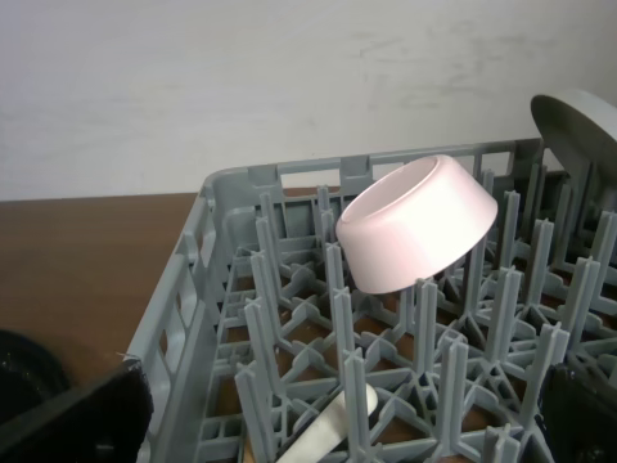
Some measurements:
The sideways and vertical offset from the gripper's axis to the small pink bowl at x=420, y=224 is 5 centimetres right and 3 centimetres down.
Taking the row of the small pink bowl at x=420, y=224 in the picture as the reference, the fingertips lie below it.
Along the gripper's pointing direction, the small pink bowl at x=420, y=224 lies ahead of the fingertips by 17 centimetres.
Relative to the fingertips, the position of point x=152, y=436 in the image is lower.
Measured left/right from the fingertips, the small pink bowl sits 5 centimetres right.
